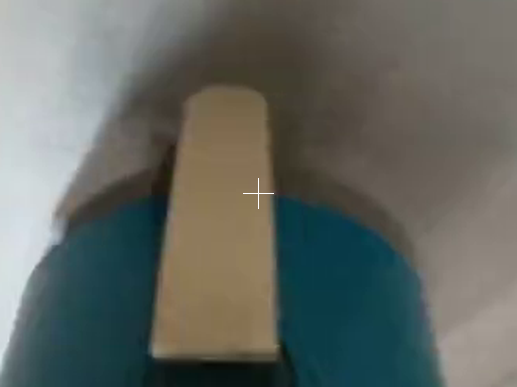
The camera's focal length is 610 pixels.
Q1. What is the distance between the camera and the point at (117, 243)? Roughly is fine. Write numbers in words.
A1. Two hundred fifty millimetres

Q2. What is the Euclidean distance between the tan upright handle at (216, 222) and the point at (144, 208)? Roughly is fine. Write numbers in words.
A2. Eighty-two millimetres

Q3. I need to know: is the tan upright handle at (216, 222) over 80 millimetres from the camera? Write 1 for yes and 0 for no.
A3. 1

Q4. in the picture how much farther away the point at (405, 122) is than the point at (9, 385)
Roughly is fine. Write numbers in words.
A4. Forty-nine millimetres

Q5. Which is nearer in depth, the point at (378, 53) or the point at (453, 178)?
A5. The point at (378, 53)

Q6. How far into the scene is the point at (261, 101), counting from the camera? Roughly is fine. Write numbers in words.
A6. Two hundred thirty-six millimetres

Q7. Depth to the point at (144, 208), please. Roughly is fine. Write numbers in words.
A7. Two hundred sixty-two millimetres

